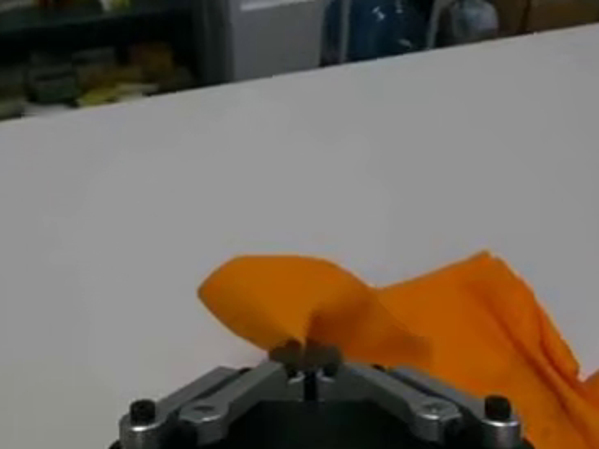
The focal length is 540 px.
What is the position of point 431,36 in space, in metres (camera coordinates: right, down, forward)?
(0.459, -0.654, 1.887)

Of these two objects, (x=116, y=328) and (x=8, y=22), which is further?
(x=8, y=22)

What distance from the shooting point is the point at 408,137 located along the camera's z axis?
0.546 metres

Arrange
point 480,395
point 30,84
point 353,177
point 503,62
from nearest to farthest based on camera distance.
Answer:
1. point 480,395
2. point 353,177
3. point 503,62
4. point 30,84

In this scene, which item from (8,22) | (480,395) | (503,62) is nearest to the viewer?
(480,395)

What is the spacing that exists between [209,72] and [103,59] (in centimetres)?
36.0

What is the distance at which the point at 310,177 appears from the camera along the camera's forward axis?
500 millimetres

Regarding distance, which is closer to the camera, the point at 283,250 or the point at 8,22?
the point at 283,250

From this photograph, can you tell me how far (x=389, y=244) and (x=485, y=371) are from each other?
0.417 ft

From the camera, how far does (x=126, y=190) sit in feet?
1.583

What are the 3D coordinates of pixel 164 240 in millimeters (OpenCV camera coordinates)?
(-113, 14, 441)

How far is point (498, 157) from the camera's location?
0.524 meters

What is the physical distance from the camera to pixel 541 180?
0.501 m

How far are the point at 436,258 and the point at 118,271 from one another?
252mm

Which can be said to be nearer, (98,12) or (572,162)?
(572,162)

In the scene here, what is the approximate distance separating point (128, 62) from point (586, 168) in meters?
1.655

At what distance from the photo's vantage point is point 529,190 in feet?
1.612

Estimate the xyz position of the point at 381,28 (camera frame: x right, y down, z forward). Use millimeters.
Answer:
(272, -657, 1810)

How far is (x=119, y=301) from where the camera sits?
0.396 m

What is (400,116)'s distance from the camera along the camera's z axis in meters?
0.572

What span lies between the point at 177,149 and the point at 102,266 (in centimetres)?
15.7

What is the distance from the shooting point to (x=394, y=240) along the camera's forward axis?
0.445 meters

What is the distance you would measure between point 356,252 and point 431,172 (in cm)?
12.8
